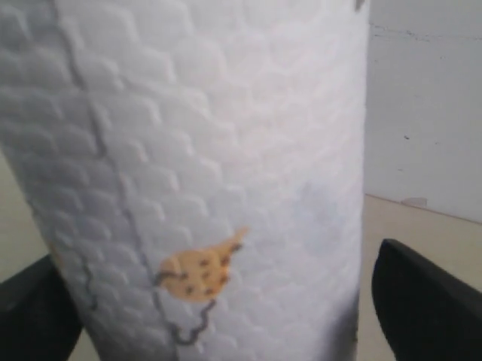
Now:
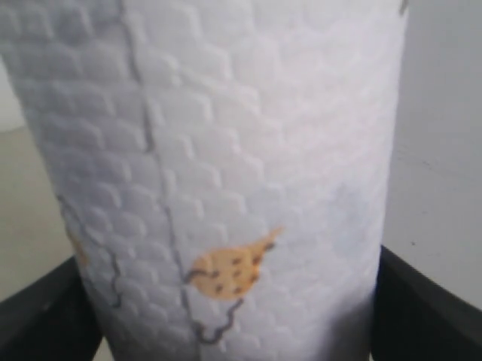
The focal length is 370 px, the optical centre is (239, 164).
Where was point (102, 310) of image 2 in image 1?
on the gripper
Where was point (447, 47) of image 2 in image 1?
out of view
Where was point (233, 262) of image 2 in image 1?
moved
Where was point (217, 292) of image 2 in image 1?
moved
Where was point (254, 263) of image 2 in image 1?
moved
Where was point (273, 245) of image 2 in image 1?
moved
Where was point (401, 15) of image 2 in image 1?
moved
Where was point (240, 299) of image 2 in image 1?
moved
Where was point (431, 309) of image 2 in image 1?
on the gripper
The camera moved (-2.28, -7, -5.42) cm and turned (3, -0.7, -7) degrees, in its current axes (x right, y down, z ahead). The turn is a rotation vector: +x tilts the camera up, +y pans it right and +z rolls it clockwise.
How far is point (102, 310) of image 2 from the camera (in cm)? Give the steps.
Same point in image 1: it moves with the camera, so can't triangulate
Estimated depth ≈ 8.0 cm
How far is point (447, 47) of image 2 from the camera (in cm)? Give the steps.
Same point in image 1: out of view, so can't triangulate
Estimated depth ≈ 27.8 cm
